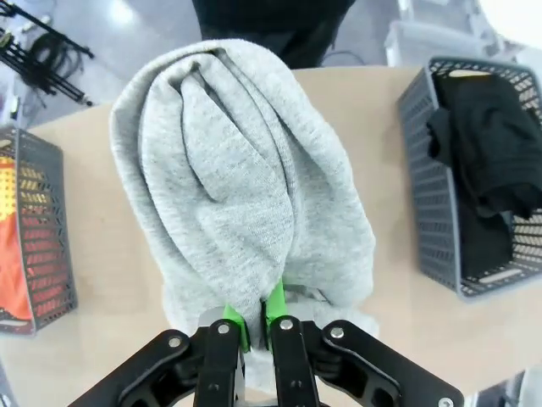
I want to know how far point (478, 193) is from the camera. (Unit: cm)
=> Approximately 29.8 cm.
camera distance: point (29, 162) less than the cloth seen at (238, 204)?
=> No.
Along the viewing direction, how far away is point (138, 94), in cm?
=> Looks like 10.9 cm.
